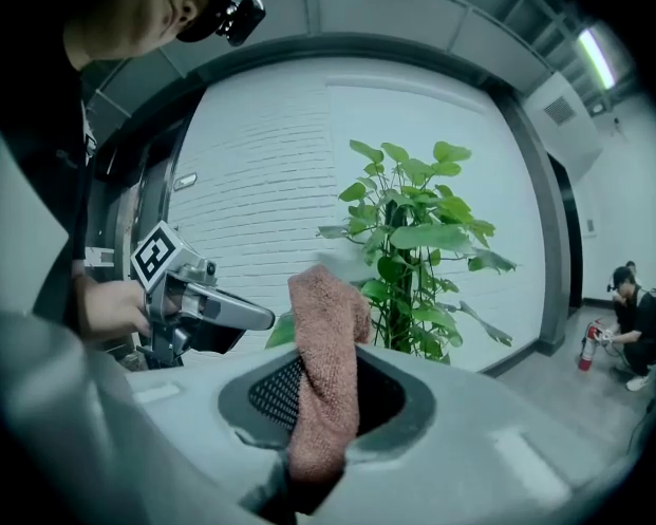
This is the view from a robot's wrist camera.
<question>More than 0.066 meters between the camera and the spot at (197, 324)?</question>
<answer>yes</answer>
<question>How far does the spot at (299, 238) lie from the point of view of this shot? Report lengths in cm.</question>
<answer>92.0 centimeters</answer>
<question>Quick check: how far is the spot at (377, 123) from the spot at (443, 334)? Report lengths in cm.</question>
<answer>134.0 centimeters</answer>
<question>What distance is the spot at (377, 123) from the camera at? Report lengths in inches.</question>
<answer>35.8 inches</answer>
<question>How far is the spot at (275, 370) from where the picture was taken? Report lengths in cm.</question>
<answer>6.3 centimeters</answer>
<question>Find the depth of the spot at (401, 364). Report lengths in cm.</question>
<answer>6.4 centimeters</answer>
